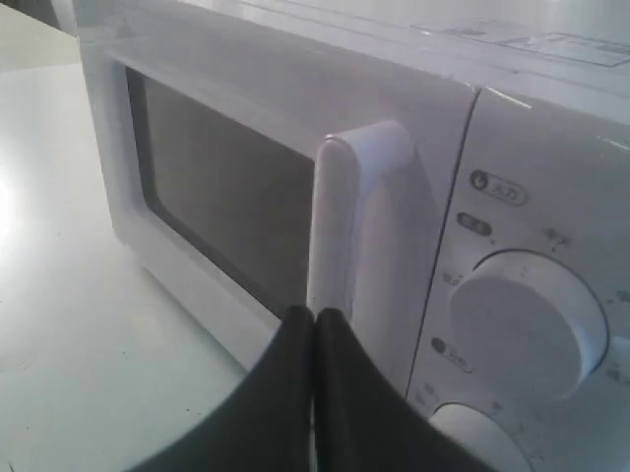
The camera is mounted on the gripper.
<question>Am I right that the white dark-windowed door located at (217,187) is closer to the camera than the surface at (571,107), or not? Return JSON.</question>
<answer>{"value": false}</answer>
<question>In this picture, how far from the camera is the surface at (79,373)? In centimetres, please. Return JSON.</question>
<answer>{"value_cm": 36}</answer>
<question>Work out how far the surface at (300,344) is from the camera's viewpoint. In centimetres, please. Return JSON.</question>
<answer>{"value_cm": 9}</answer>
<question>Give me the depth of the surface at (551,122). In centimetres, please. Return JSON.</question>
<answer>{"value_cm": 13}</answer>
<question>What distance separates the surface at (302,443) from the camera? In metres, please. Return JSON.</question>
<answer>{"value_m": 0.07}</answer>
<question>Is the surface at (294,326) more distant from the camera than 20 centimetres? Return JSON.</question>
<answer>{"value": false}</answer>
